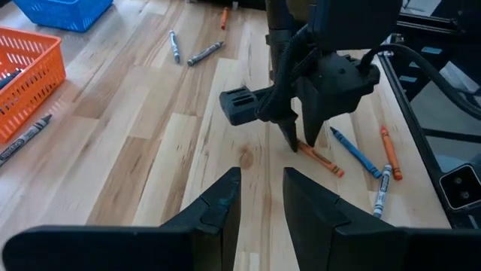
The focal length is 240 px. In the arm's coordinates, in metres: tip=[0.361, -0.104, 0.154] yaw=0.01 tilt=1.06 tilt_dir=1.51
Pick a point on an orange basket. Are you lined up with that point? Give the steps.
Orange basket: pixel (31, 53)
Where the gripper would land if lowered vertically: (232, 266)
Offset right in the image ~ -0.295 m
Offset up in the image ~ 0.250 m
Image right, in the arm's axes = (cos(yaw), sin(yaw)) = (cos(0.01), sin(0.01)) = (1.000, 0.010)
Image up, in the arm's axes = (-sin(yaw), cos(yaw)) = (-0.010, 1.000)
Move = offset right * image right + offset up * image up = -0.295 * (1.000, 0.010) + 0.250 * (-0.010, 1.000) = (-0.297, 0.247) m
New position = tip + move = (0.361, -0.104) + (-0.297, 0.247) = (0.064, 0.143) m
Length of the move = sqrt((-0.297)**2 + 0.247**2) = 0.386 m
Lined up (within 0.02 m)? 0.386 >= 0.02, so no
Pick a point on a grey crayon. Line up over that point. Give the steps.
Grey crayon: pixel (19, 143)
Where the gripper would land if lowered vertically: (232, 266)
Offset right in the image ~ -0.251 m
Offset up in the image ~ 0.117 m
Image right, in the arm's axes = (cos(yaw), sin(yaw)) = (cos(0.01), sin(0.01)) = (1.000, 0.010)
Image up, in the arm's axes = (-sin(yaw), cos(yaw)) = (-0.010, 1.000)
Move = offset right * image right + offset up * image up = -0.251 * (1.000, 0.010) + 0.117 * (-0.010, 1.000) = (-0.252, 0.114) m
New position = tip + move = (0.361, -0.104) + (-0.252, 0.114) = (0.109, 0.010) m
Length of the move = sqrt((-0.252)**2 + 0.114**2) = 0.277 m
Lined up to begin with (within 0.02 m)? 0.277 >= 0.02, so no
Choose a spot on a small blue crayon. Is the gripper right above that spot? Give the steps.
Small blue crayon: pixel (353, 150)
Where the gripper would land if lowered vertically: (232, 266)
Offset right in the image ~ 0.159 m
Offset up in the image ~ 0.145 m
Image right, in the arm's axes = (cos(yaw), sin(yaw)) = (cos(0.01), sin(0.01)) = (1.000, 0.010)
Image up, in the arm's axes = (-sin(yaw), cos(yaw)) = (-0.010, 1.000)
Move = offset right * image right + offset up * image up = 0.159 * (1.000, 0.010) + 0.145 * (-0.010, 1.000) = (0.158, 0.147) m
New position = tip + move = (0.361, -0.104) + (0.158, 0.147) = (0.519, 0.043) m
Length of the move = sqrt(0.158**2 + 0.147**2) = 0.216 m
Lined up (within 0.02 m)? 0.216 >= 0.02, so no
